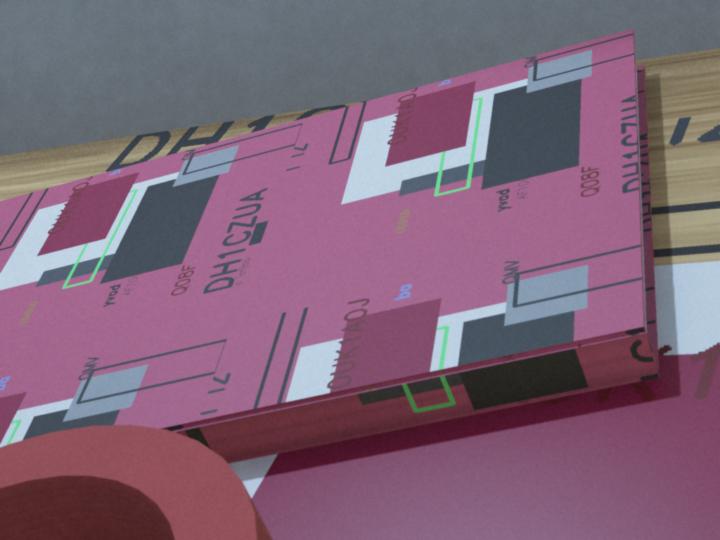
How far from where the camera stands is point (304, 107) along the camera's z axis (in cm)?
76.7

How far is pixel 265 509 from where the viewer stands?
0.31 m

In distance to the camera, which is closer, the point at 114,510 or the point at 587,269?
the point at 114,510

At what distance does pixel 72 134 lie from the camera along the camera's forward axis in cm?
84.0

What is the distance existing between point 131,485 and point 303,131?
20.1 cm

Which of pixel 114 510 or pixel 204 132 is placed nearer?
pixel 114 510

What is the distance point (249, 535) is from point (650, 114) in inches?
8.20

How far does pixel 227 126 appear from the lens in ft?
1.61

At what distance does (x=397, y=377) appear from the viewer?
314mm

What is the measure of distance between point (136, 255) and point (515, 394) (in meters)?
0.14

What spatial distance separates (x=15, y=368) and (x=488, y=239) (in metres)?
0.12

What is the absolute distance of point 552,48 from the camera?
2.270 ft

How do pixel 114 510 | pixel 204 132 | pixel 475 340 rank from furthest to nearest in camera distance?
pixel 204 132 → pixel 475 340 → pixel 114 510

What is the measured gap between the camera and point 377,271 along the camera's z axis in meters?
0.35

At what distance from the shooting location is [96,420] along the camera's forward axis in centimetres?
34.3

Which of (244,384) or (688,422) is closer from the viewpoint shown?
(688,422)

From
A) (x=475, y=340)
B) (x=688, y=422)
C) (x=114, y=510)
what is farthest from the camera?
(x=475, y=340)

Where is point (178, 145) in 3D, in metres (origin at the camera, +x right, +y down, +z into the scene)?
(-0.060, -0.041, 0.494)

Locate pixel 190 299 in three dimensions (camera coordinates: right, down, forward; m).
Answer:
(-0.042, 0.008, 0.375)

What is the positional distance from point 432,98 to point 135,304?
0.343 feet

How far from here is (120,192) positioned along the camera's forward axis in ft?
1.47

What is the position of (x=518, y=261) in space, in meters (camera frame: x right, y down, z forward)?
(0.036, -0.002, 0.335)

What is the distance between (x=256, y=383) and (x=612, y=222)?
0.09 metres
